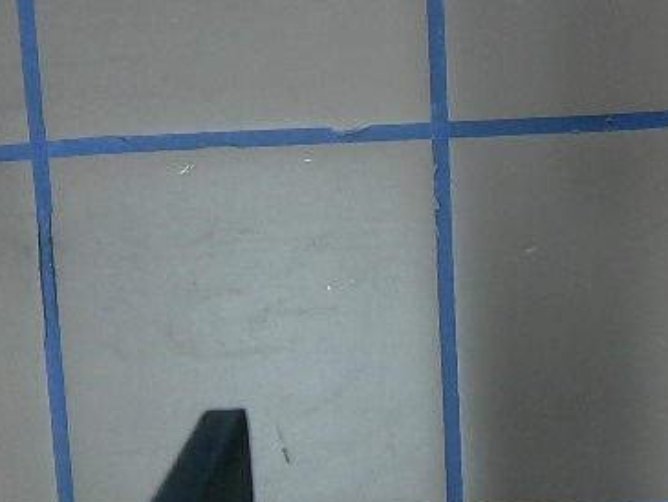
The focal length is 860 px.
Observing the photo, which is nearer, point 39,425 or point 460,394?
point 460,394

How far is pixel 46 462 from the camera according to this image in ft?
1.834

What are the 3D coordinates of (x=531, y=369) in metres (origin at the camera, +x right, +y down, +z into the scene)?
(0.119, 0.072, 0.510)

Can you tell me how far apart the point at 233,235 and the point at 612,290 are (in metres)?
0.229

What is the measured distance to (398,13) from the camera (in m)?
0.496

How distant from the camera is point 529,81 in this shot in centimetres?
49.0

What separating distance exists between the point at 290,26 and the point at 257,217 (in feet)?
0.375

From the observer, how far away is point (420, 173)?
0.505m

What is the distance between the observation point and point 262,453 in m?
0.540

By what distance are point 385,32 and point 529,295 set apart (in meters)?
0.178

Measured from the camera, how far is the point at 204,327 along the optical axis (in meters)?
0.535

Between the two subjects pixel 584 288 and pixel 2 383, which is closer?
pixel 584 288

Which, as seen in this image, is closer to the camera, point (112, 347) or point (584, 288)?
point (584, 288)

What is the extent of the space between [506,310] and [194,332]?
0.189 metres

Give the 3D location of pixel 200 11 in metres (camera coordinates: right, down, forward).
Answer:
(-0.078, -0.141, 0.512)

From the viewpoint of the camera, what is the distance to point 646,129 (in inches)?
19.04

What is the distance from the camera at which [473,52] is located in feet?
1.616

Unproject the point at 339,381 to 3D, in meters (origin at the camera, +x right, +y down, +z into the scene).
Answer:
(0.004, 0.079, 0.528)

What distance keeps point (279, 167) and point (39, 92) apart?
149 mm

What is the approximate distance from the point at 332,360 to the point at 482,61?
200mm

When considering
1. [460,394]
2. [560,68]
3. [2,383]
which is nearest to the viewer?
[560,68]

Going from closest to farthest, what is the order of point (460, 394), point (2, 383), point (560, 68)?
point (560, 68) → point (460, 394) → point (2, 383)

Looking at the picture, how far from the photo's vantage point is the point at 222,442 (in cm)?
13.5
